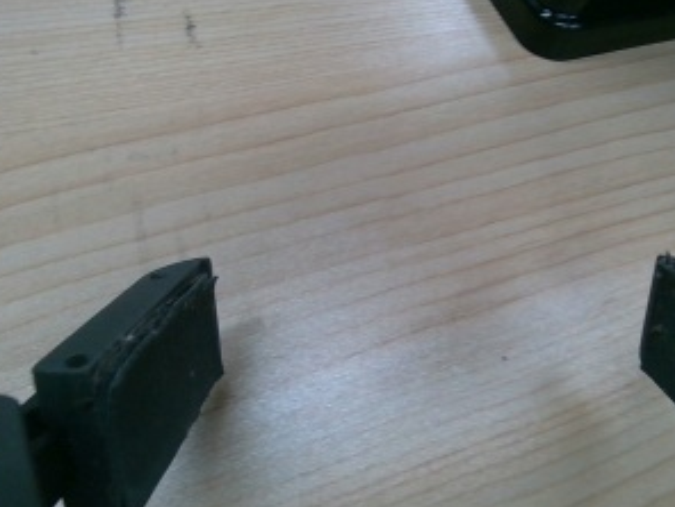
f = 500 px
**Question:** depth check: the spot at pixel x=413, y=222 vs the spot at pixel x=448, y=462, which is farther
1) the spot at pixel x=448, y=462
2) the spot at pixel x=413, y=222
**Answer:** 2

**Question:** What's the depth to the spot at pixel x=594, y=414?
1) 321 mm
2) 558 mm
3) 185 mm
4) 106 mm
**Answer:** 4

**Question:** i need the depth for the spot at pixel x=92, y=129
1) 142 mm
2) 243 mm
3) 83 mm
4) 48 mm
**Answer:** 1

**Question:** If you measured straight from the spot at pixel x=92, y=129 to the spot at pixel x=541, y=131 with a ruler, what would you get?
1) 394 mm
2) 225 mm
3) 129 mm
4) 74 mm
**Answer:** 3

**Question:** Range to the spot at pixel x=432, y=224?
1) 565 mm
2) 270 mm
3) 129 mm
**Answer:** 3

**Question:** What's the depth of the spot at pixel x=541, y=131 in this frame?
1) 75 mm
2) 276 mm
3) 144 mm
**Answer:** 3

**Question:** From where this photo was taken, how far away is the spot at pixel x=153, y=51?
1) 77 mm
2) 156 mm
**Answer:** 2

